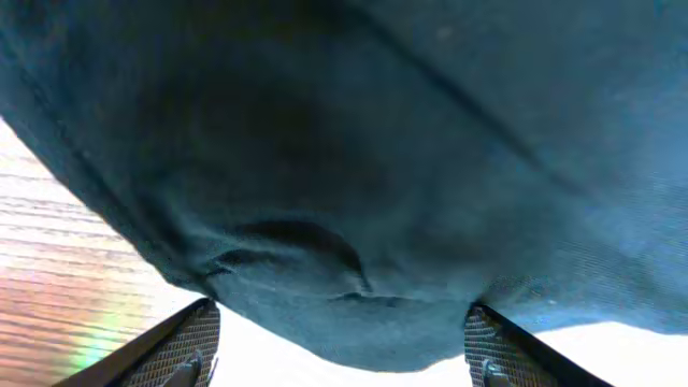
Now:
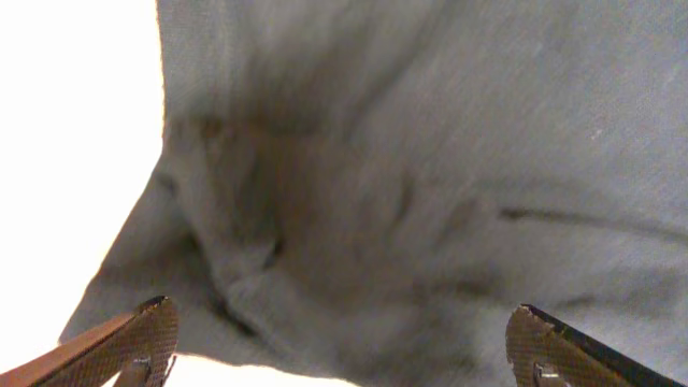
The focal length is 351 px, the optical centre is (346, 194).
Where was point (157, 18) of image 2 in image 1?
out of view
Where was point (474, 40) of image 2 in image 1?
out of view
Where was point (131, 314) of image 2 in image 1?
on the gripper
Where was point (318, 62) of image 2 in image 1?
out of view
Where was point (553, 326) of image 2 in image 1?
on the gripper
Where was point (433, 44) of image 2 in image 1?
out of view
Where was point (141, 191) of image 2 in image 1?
out of view
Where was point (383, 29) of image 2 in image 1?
out of view
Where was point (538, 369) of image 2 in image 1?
on the gripper
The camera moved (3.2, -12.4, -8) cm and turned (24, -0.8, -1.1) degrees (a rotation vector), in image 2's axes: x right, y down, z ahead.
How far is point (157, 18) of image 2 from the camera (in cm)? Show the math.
Same point in image 1: out of view, so can't triangulate
Estimated depth ≈ 13.0 cm
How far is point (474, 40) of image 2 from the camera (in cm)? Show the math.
Same point in image 1: out of view, so can't triangulate
Estimated depth ≈ 13.5 cm
